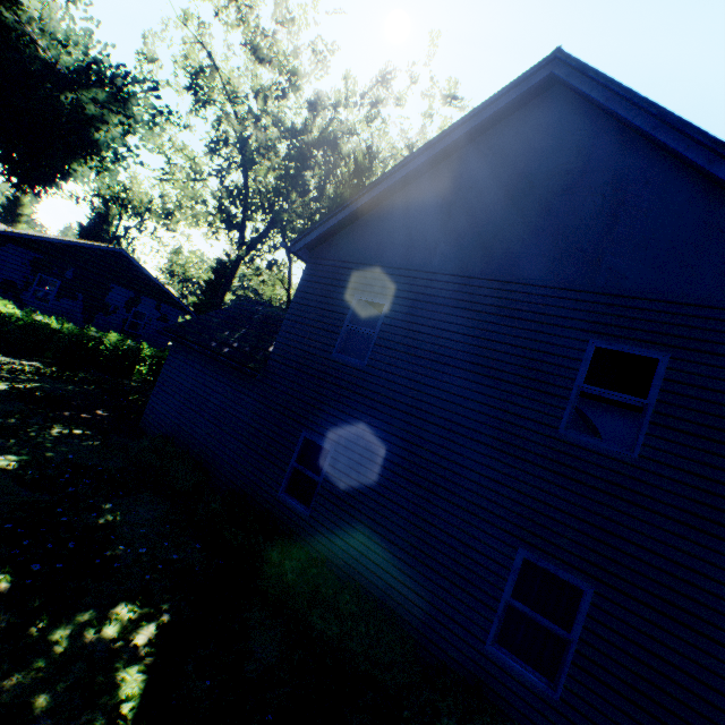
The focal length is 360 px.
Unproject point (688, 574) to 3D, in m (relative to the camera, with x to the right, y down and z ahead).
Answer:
(4.15, 2.71, 4.62)

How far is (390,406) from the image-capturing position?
24.7 feet

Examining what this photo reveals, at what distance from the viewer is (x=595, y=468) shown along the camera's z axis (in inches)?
213

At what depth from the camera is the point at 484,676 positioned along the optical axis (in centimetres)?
548

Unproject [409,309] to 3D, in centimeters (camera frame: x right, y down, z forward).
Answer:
(102, -114, 787)

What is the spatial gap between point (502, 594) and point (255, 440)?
252 inches

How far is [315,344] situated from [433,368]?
3.25 meters

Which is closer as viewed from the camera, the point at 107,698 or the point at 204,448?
the point at 107,698

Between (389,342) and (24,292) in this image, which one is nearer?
(389,342)

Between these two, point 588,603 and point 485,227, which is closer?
point 588,603

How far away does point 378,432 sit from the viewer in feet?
24.6

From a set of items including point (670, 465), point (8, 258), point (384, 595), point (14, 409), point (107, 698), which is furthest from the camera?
point (8, 258)

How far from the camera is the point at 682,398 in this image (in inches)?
200

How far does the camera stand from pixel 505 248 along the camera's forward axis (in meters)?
7.05

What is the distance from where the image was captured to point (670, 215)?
5727mm

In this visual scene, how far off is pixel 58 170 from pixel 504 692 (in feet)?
108

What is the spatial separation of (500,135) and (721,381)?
6.17 m

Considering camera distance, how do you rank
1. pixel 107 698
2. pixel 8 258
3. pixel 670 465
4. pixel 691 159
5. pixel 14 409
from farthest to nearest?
pixel 8 258
pixel 14 409
pixel 691 159
pixel 670 465
pixel 107 698

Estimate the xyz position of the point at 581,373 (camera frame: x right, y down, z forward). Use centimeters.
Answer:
(351, 17, 581)

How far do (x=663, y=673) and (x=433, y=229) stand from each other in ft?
26.3

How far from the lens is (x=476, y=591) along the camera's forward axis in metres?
5.83

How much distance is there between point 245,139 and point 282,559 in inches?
984

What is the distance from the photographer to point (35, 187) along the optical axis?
24.4m
